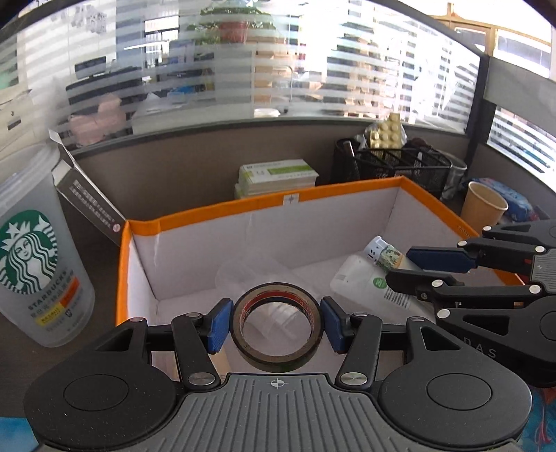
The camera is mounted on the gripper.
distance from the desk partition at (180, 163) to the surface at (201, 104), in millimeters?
roughly 80 mm
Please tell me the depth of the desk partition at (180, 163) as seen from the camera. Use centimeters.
Maybe 31 cm.
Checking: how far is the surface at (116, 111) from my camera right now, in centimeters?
24 cm, roughly.
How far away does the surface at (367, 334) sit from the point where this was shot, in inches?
Its depth is about 3 in.
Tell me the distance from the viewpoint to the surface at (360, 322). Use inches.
Estimated at 4 in.
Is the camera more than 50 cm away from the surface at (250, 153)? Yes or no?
No.
